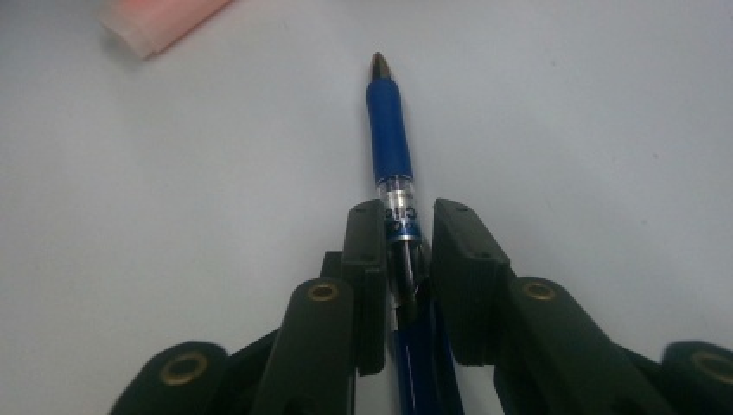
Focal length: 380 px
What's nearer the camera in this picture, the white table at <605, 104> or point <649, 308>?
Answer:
point <649, 308>
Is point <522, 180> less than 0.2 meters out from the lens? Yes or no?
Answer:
yes
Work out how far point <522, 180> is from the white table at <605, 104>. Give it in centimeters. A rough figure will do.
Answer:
5 centimeters
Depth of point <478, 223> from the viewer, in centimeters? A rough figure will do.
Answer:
8 centimeters
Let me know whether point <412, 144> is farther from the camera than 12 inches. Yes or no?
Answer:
no
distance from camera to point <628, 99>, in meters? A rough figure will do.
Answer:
0.14 meters
